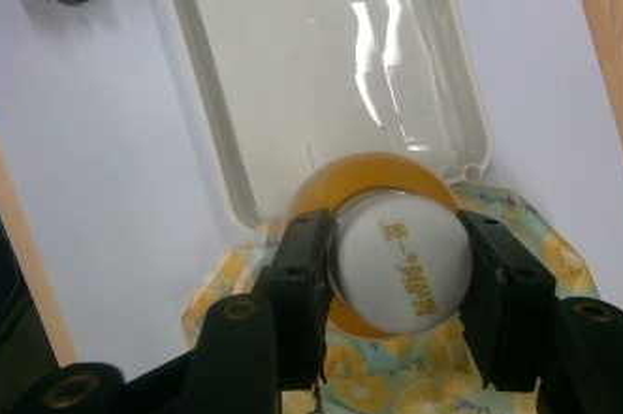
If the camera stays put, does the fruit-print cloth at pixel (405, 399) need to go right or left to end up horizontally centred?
left
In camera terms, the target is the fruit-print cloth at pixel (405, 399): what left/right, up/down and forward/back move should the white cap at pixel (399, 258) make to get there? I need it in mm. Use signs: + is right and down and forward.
(26, 112, 188)
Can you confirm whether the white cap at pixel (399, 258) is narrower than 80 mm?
Yes
